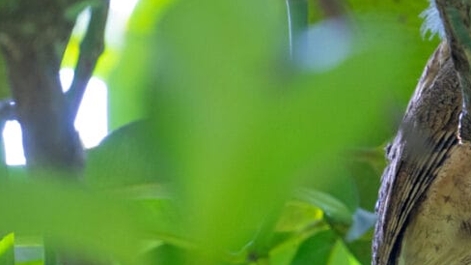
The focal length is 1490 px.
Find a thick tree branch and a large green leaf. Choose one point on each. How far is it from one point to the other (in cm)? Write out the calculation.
Thick tree branch: pixel (65, 162), depth: about 53.2 cm
Large green leaf: pixel (257, 106), depth: about 48.2 cm
Gap across the image: about 7.6 cm
Depth gap = 53.2 - 48.2 = 5.0 cm
Total distance = sqrt(gap across the image^2 + depth gap^2) = sqrt(7.6^2 + 5.0^2) = 9.1 cm
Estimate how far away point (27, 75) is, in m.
0.542
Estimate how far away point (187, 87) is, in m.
0.478
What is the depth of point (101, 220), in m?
0.496
